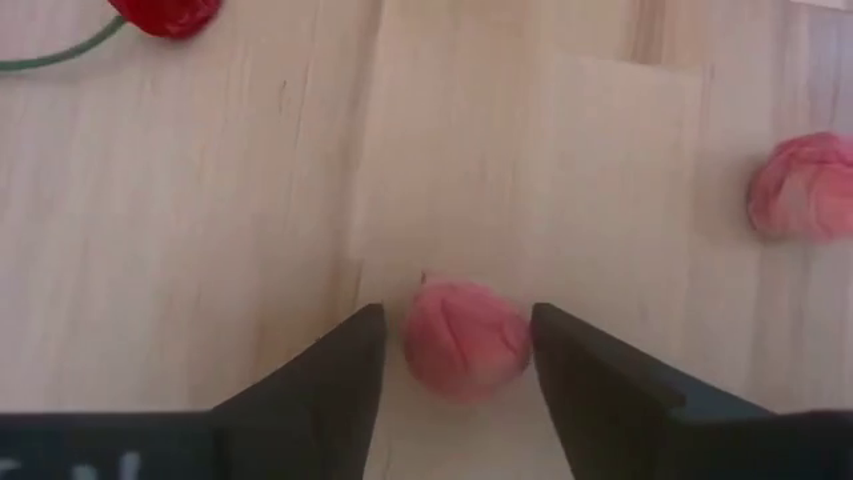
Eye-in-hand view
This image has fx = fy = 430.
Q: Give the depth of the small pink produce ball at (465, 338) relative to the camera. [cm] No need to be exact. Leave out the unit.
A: 10
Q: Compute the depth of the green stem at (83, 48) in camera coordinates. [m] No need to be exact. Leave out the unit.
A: 0.11
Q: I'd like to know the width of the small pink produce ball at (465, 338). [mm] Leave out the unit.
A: 31
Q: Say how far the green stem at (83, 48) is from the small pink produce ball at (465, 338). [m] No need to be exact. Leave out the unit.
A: 0.12
